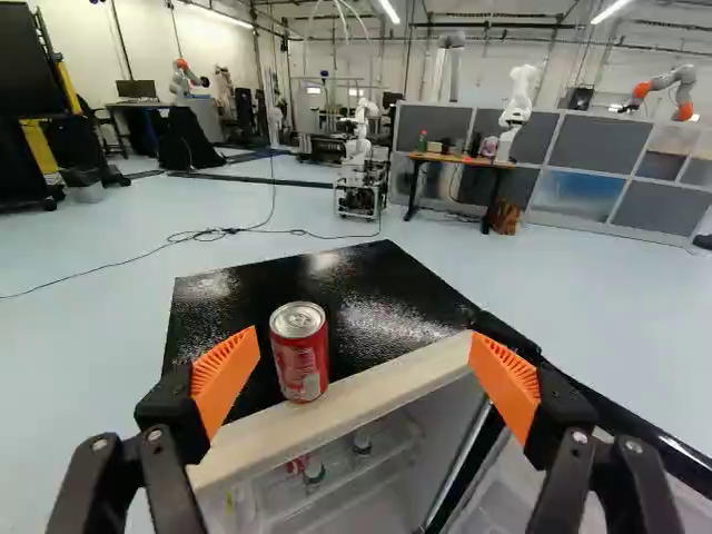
<question>Can I get the width of the red metal can?
(A) 26 millimetres
(B) 54 millimetres</question>
<answer>B</answer>
<question>How long would the red metal can be if I held it up to a ruler?
(A) 40 millimetres
(B) 113 millimetres
(C) 67 millimetres
(D) 189 millimetres</question>
<answer>B</answer>
<question>How far does the red metal can lie from the point of view of this shot?
(A) 264 millimetres
(B) 161 millimetres</question>
<answer>A</answer>
